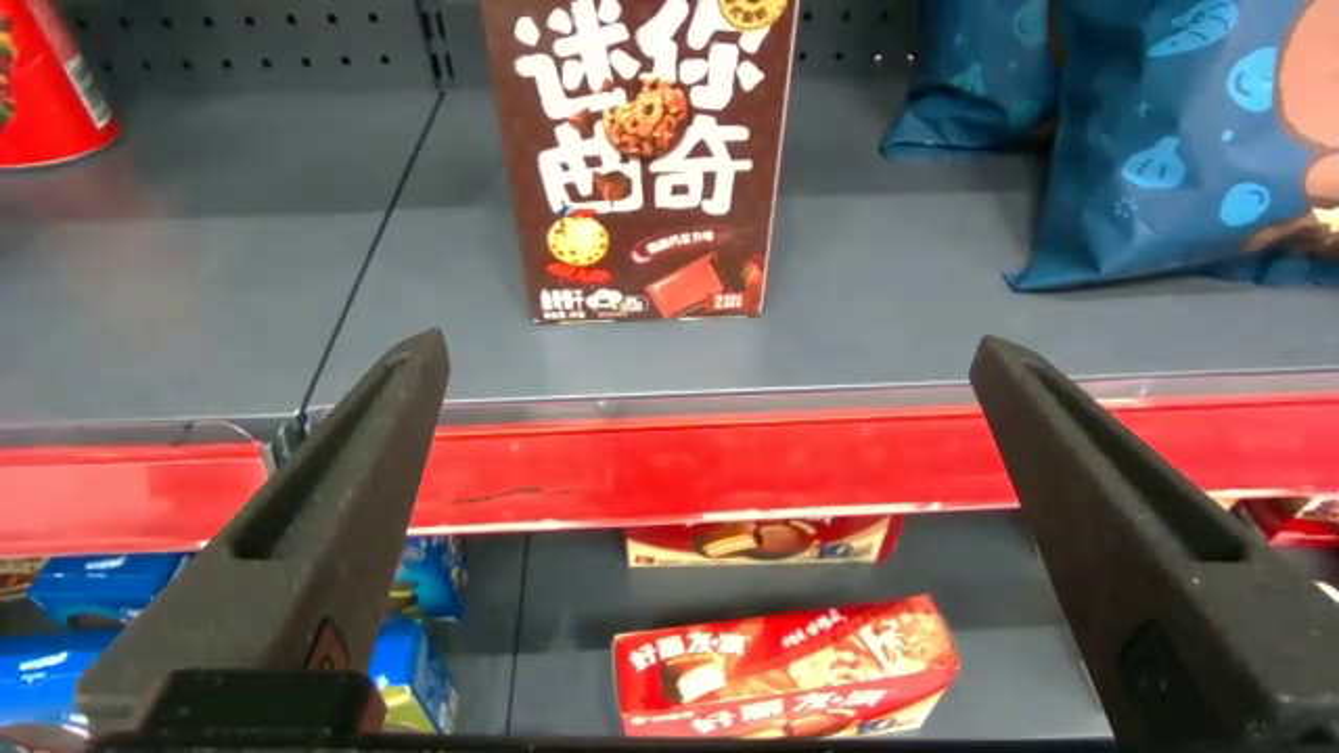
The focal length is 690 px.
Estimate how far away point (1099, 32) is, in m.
0.274
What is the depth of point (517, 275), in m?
0.304
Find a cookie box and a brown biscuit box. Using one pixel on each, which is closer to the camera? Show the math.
Cookie box: pixel (844, 670), depth ≈ 48.9 cm
Brown biscuit box: pixel (639, 82), depth ≈ 22.0 cm
Depths: 22.0 < 48.9
Closer: brown biscuit box
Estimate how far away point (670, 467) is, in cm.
24.7
